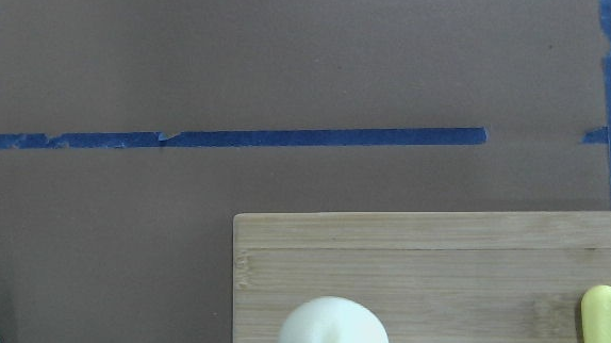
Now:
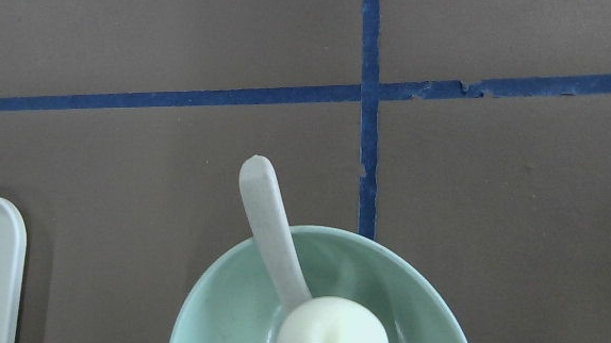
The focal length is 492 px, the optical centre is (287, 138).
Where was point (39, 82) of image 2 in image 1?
out of view
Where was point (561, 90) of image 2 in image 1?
[116, 143]
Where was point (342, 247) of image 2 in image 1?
out of view
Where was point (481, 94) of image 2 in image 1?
[60, 145]
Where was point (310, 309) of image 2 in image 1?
out of view
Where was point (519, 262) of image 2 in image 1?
[78, 279]
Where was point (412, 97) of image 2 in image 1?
[10, 146]
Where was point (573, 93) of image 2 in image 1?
[123, 146]
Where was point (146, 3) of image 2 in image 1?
out of view
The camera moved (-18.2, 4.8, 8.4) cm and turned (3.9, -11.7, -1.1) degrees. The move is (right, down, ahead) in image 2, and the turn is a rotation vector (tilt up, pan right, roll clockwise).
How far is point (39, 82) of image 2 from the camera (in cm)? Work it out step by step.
Match in image 1: out of view, so can't triangulate
Depth by eye ≈ 35.5 cm
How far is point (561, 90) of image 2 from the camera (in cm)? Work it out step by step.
Match in image 1: (116, 143)
Lens distortion: small
With the camera's turn undone = (116, 143) rotated by (-3.9, 11.7, 1.1) degrees = (222, 173)
Disparity in x = 222 - 561 = -339 px
Pixels from centre = 222 - 287 = -65 px
Depth = (focal length * move right - pixels from centre * move ahead) / disparity = (492 * (-18.2) - (-65) * 8.4) / (-339) = (-8954.4 - (-546)) / (-339) = -8408.4 / (-339) = 24.8 cm
